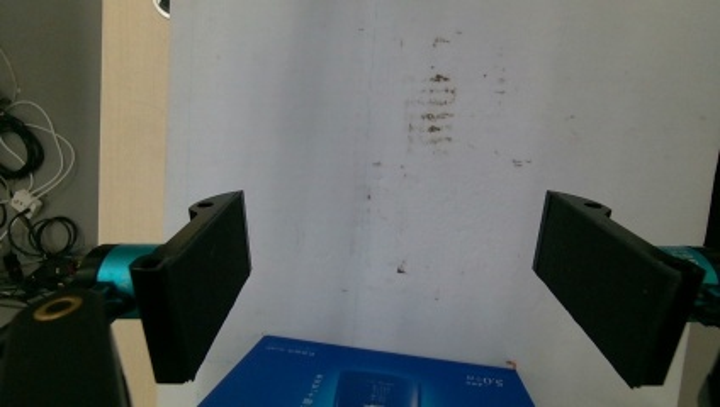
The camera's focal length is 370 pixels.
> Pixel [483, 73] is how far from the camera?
Along the camera's viewing axis, pixel [483, 73] is 32.7 centimeters out.
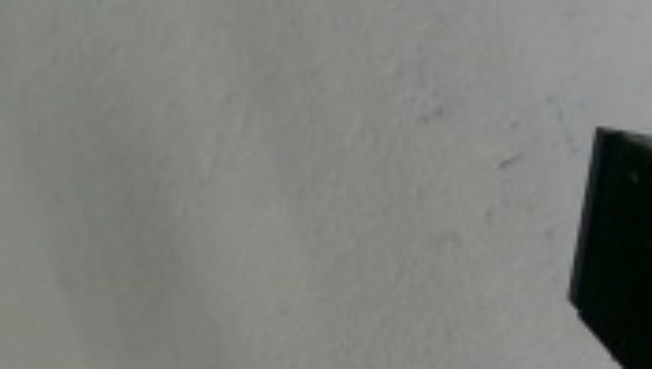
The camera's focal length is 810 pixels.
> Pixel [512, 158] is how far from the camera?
Along the camera's viewing axis, pixel [512, 158] is 19.3 centimeters out.
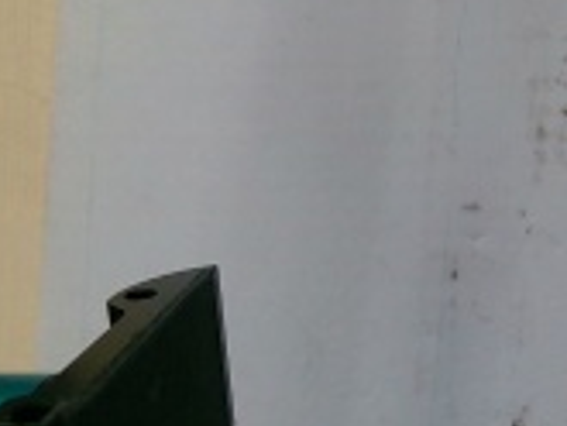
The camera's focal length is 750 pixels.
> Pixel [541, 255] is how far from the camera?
Along the camera's viewing axis, pixel [541, 255] is 31.9 centimeters out.
